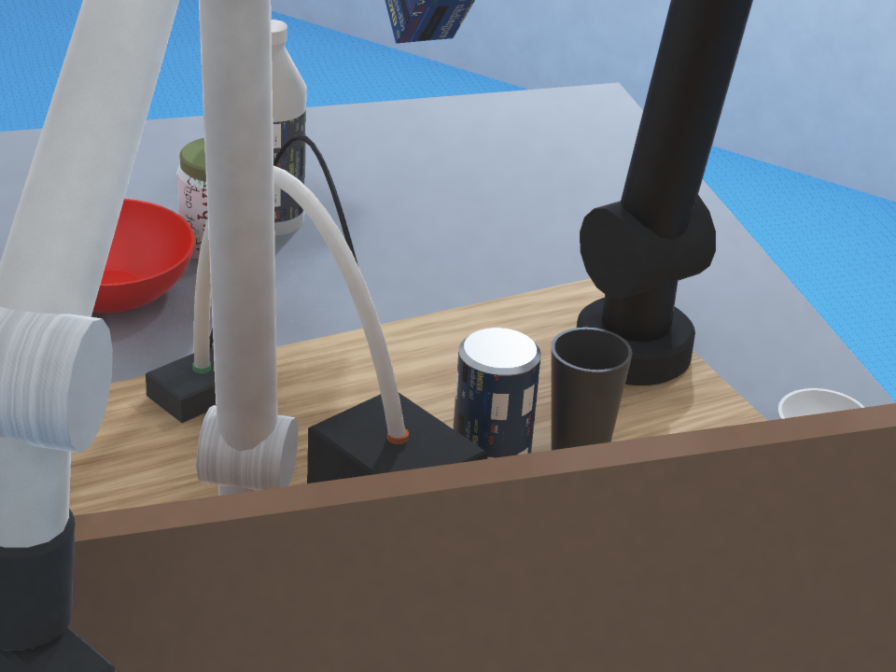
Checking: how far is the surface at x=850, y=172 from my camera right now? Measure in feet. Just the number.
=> 12.7
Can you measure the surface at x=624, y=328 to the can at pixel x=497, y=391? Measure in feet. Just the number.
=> 0.8
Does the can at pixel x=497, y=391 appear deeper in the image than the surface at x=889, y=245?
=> No
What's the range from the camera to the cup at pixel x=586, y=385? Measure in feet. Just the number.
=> 4.8
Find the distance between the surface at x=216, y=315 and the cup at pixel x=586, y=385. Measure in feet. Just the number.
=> 1.3
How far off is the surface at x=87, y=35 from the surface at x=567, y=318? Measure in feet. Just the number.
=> 3.3
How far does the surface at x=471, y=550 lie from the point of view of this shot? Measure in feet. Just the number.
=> 3.1
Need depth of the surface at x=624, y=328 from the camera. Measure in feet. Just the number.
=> 5.4
